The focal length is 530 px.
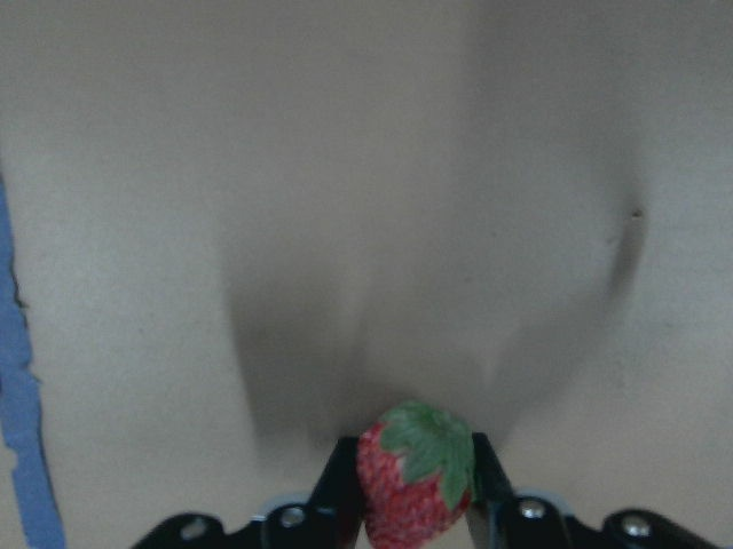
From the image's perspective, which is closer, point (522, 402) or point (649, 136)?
point (649, 136)

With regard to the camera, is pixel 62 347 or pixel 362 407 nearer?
pixel 62 347

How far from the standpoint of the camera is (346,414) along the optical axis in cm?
14.3

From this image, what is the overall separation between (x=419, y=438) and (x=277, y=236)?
2.34 inches

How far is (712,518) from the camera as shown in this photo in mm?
186

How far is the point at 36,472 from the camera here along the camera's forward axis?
0.134 metres

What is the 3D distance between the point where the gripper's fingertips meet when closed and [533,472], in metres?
0.038

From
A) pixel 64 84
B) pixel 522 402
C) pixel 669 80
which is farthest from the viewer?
pixel 522 402

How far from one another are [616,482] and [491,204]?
0.107 metres

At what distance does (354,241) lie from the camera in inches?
4.92

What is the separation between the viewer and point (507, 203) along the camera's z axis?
0.128 m

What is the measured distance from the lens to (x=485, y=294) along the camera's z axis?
0.136 metres

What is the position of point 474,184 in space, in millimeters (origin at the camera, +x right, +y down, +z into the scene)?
(25, -22, 125)

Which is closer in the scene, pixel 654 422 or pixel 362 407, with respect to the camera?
pixel 362 407

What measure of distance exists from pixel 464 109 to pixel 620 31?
0.039m

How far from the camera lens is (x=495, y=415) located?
15.2 centimetres

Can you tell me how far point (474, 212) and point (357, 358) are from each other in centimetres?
4.7

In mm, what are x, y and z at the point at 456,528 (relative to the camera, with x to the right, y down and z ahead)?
(28, 79, 167)

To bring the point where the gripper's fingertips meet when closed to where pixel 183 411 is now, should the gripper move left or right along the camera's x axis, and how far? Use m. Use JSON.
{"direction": "left", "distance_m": 0.059}

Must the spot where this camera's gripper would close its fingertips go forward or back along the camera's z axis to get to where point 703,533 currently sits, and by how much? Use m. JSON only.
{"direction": "forward", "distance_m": 0.028}

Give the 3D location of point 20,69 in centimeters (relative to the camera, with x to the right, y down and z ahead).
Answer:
(-6.6, -3.9, 10.1)

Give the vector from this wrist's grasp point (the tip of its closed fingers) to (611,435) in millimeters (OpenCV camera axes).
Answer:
(62, -9, 2)

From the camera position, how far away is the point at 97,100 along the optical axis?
105mm

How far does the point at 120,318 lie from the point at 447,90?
90 millimetres

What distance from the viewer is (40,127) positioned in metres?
0.105

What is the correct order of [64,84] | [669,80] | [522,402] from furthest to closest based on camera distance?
[522,402] > [669,80] > [64,84]
